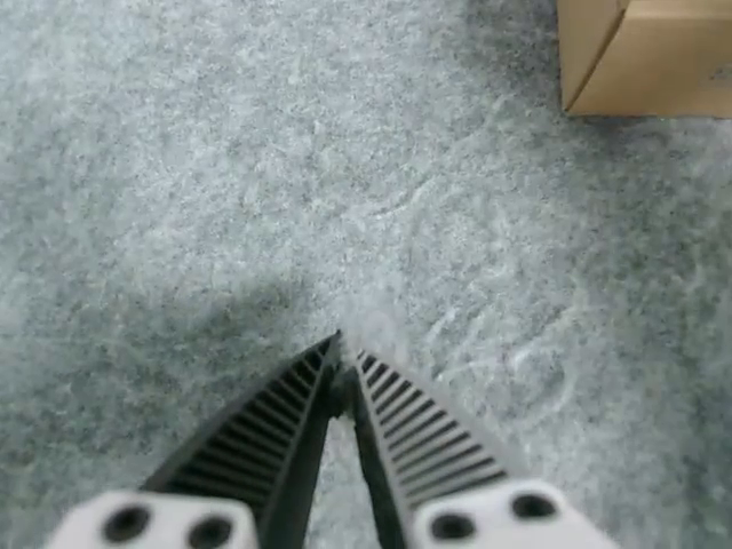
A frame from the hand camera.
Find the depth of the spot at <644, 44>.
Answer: Looks like 13.9 cm.
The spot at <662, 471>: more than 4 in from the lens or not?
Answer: Yep
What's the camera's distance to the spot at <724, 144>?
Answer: 17.0 cm.
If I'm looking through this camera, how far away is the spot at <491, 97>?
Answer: I'd estimate 18.0 cm.
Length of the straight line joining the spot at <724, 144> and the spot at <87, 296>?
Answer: Estimated: 21.7 cm.
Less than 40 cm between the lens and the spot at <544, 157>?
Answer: Yep
